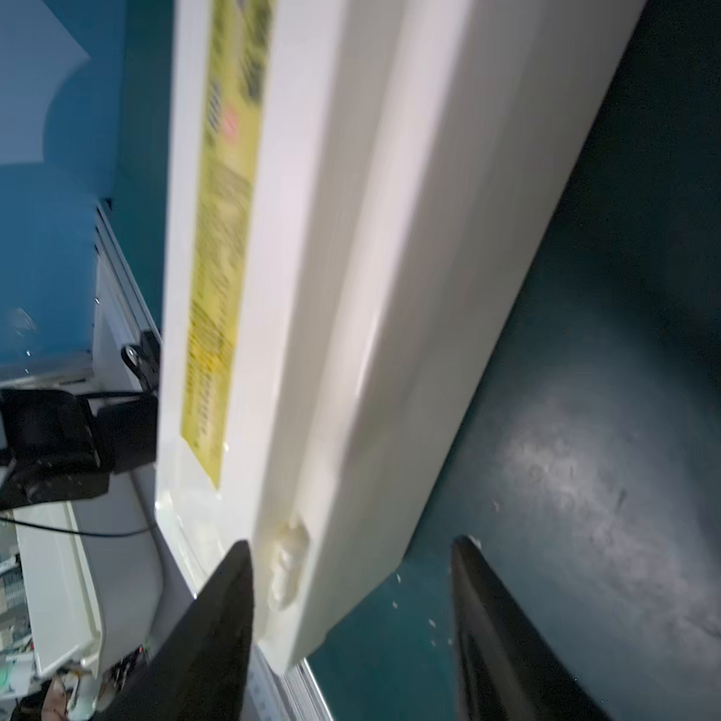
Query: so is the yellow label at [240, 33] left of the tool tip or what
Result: Yes.
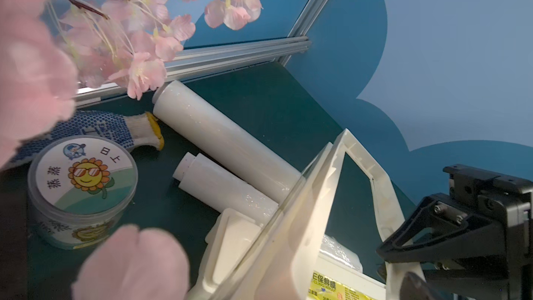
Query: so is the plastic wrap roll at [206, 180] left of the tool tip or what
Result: Yes.
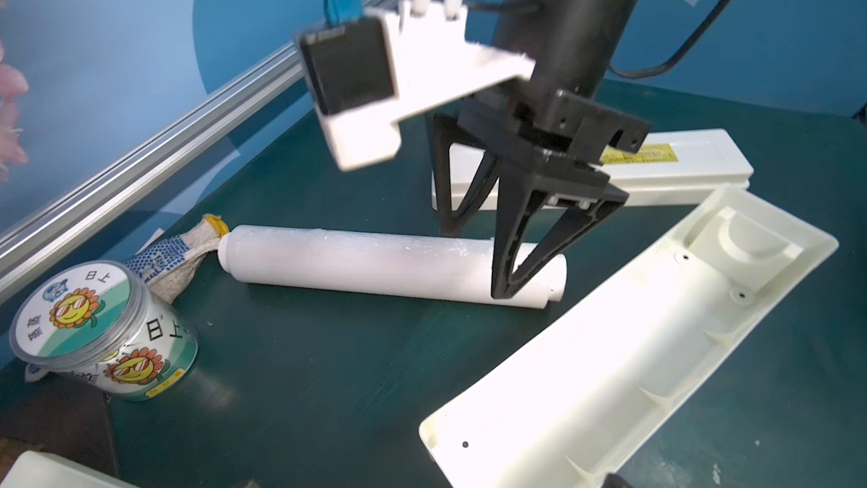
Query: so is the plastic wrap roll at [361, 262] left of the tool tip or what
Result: Yes.
